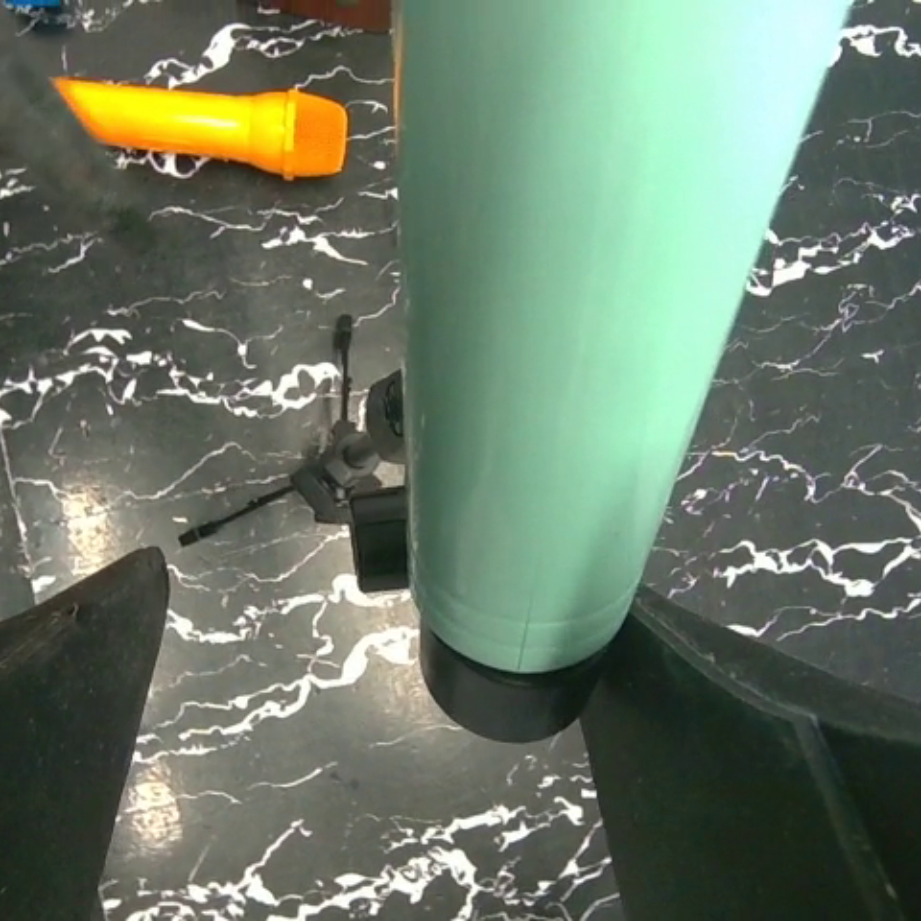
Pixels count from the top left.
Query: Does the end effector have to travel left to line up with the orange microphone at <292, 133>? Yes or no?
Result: Yes
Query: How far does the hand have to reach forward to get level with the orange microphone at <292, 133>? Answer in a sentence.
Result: Along the tool axis, the orange microphone at <292, 133> sits beyond the tool tip by 337 millimeters.
